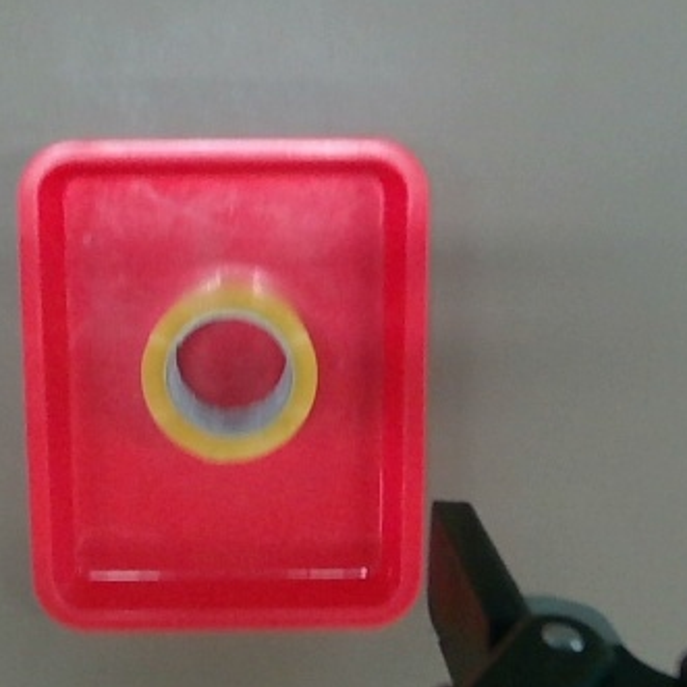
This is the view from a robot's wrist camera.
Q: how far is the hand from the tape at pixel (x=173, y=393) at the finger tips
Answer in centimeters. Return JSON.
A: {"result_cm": 35.7}
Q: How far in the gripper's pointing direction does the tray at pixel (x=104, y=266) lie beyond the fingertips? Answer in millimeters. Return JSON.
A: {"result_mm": 387}
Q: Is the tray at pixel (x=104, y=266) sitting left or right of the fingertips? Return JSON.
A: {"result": "left"}
